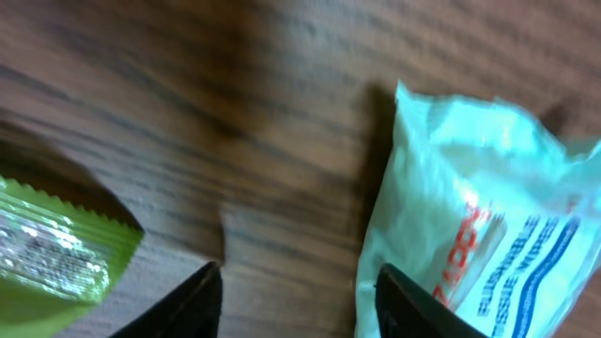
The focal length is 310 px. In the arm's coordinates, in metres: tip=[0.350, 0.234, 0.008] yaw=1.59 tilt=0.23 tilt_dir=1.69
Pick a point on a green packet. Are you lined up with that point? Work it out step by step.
Green packet: at (68, 248)
Going straight down, the gripper lands at: (288, 251)
Gap right in the image ≈ -0.062 m
Gap up in the image ≈ 0.017 m
Image right, in the arm's axes = (cos(yaw), sin(yaw)) = (cos(1.59), sin(1.59)) = (-0.019, 1.000)
Image up, in the arm's axes = (-sin(yaw), cos(yaw)) = (-1.000, -0.019)
Move = gap right × image right + gap up × image up = -0.062 × (-0.019, 1.000) + 0.017 × (-1.000, -0.019) = (-0.016, -0.062) m
New position = tip + move = (0.350, 0.234) + (-0.016, -0.062) = (0.334, 0.172) m
Distance to move = √((-0.016)² + (-0.062)²) = 0.064 m
Lined up (within 0.02 m)? 0.064 ≥ 0.02, so no
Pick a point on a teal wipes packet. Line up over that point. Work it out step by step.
Teal wipes packet: at (485, 228)
Going straight down, the gripper lands at: (288, 251)
Gap right in the image ≈ 0.052 m
Gap up in the image ≈ 0.018 m
Image right, in the arm's axes = (cos(yaw), sin(yaw)) = (cos(1.59), sin(1.59)) = (-0.019, 1.000)
Image up, in the arm's axes = (-sin(yaw), cos(yaw)) = (-1.000, -0.019)
Move = gap right × image right + gap up × image up = 0.052 × (-0.019, 1.000) + 0.018 × (-1.000, -0.019) = (-0.019, 0.052) m
New position = tip + move = (0.350, 0.234) + (-0.019, 0.052) = (0.331, 0.286) m
Distance to move = √((-0.019)² + 0.052²) = 0.055 m
Already lined up (within 0.02 m)? 0.055 ≥ 0.02, so no
